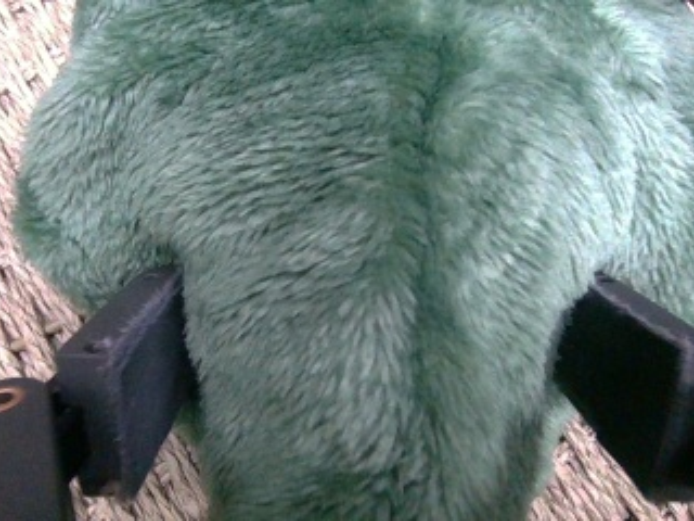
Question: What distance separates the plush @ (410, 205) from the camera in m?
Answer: The distance from the camera to the plush @ (410, 205) is 0.074 m.

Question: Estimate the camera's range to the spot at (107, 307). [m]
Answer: The spot at (107, 307) has a depth from the camera of 0.072 m.

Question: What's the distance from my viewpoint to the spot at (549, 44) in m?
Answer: Looking through the camera, the spot at (549, 44) is about 0.082 m away.

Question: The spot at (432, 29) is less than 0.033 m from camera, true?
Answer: nope

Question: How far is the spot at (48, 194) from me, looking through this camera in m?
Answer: Looking through the camera, the spot at (48, 194) is about 0.084 m away.

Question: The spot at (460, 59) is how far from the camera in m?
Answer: The spot at (460, 59) has a depth from the camera of 0.078 m.

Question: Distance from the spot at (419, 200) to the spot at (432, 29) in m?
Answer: The vector from the spot at (432, 29) to the spot at (419, 200) has a length of 0.030 m.

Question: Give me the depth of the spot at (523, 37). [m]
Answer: The distance from the camera to the spot at (523, 37) is 0.081 m.

